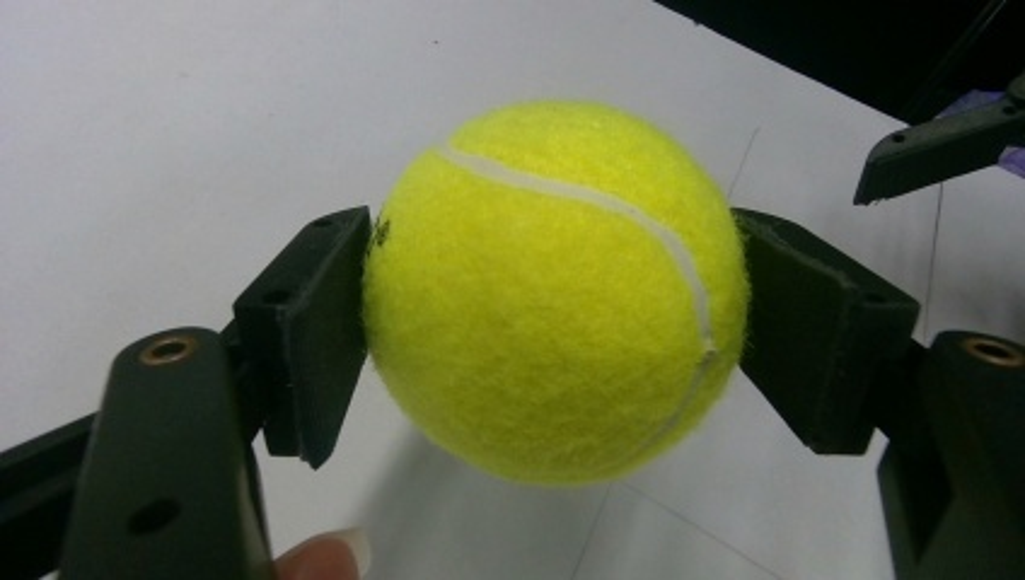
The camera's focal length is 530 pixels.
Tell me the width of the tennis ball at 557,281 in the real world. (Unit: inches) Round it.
Something like 2 in.
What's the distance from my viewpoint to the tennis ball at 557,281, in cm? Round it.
Somewhere near 6 cm.
